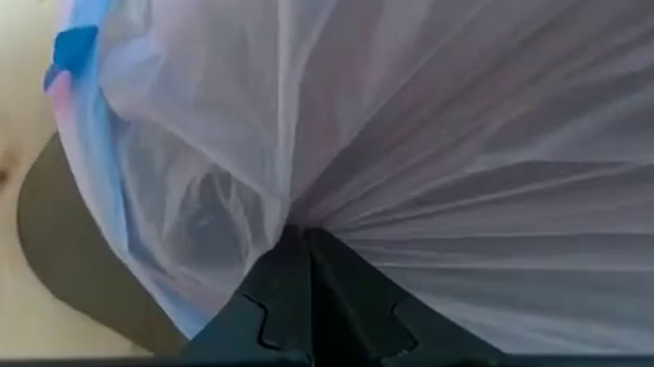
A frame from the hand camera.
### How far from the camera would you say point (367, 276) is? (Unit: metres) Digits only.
0.081

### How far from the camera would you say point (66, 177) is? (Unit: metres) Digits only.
0.226

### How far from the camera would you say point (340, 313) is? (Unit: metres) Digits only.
0.073

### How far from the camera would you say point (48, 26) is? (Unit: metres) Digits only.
0.237

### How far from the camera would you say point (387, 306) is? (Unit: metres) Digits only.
0.071

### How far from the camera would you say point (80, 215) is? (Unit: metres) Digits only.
0.228

